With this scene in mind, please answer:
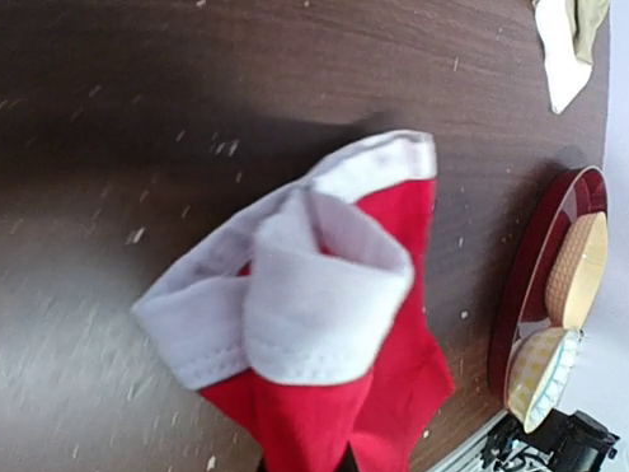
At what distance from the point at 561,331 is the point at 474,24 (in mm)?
299

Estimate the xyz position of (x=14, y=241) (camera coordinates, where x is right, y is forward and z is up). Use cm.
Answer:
(-10.4, 12.3, -0.2)

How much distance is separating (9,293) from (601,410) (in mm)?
875

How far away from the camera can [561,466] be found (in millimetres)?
431

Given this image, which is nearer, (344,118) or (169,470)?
(169,470)

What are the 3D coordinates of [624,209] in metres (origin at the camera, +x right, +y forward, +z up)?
(0.482, 0.544, 0.038)

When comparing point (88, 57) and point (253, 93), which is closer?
point (88, 57)

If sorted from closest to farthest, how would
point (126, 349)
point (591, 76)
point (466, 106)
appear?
point (126, 349) < point (466, 106) < point (591, 76)

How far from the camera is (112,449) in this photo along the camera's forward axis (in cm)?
16.4

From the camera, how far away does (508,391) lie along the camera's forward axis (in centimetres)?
38.0

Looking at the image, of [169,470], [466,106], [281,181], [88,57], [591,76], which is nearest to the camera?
[169,470]

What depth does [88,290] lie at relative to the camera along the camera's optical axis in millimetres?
145

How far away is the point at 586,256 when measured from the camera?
0.453m

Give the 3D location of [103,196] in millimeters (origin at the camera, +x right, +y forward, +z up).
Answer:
(-76, 141, 14)

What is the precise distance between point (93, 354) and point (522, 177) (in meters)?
0.344

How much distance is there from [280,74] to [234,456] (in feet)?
0.644

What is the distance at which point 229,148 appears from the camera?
0.168 m

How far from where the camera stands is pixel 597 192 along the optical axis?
0.463 meters

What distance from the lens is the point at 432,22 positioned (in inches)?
8.84

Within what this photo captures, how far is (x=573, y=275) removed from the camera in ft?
1.262

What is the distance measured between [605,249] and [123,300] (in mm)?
550

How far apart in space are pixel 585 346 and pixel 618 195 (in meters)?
0.280

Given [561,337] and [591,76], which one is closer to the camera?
[561,337]
